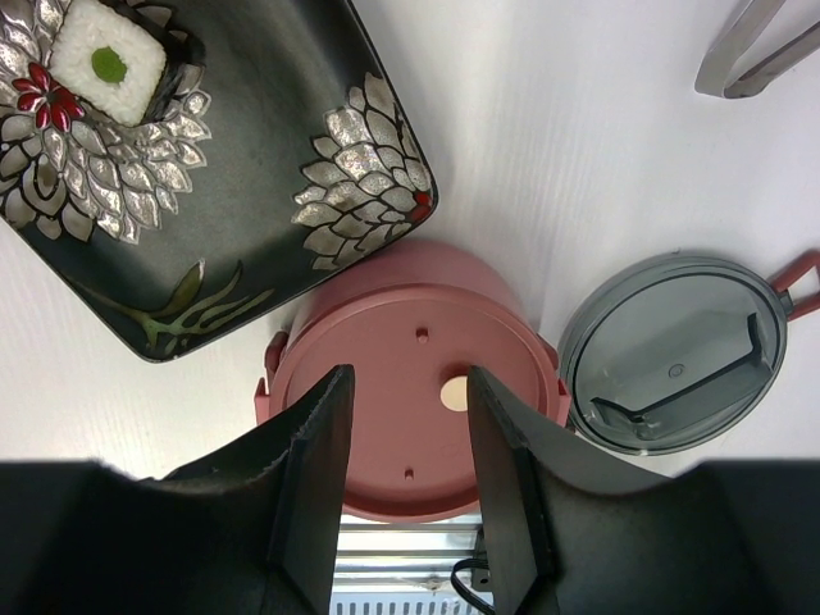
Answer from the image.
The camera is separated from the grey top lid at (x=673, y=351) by 31.2 cm.
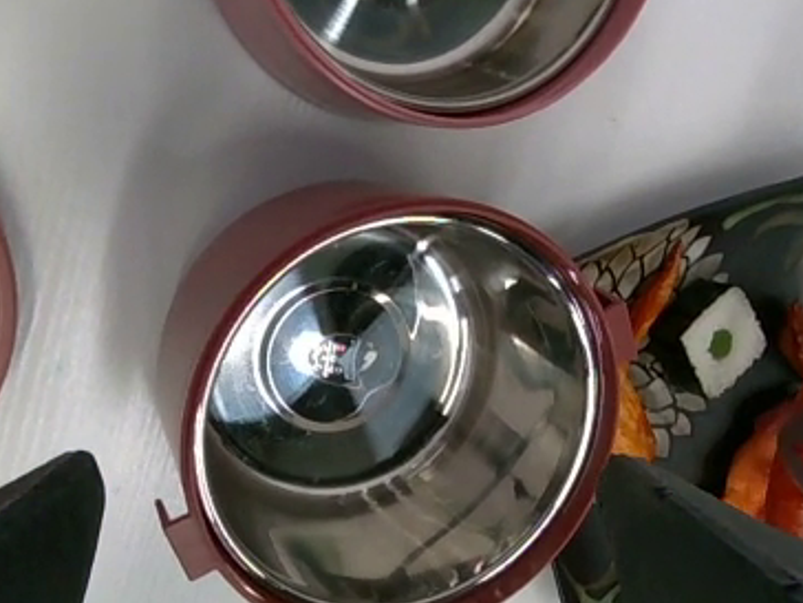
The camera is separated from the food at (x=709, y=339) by 37.3 cm.
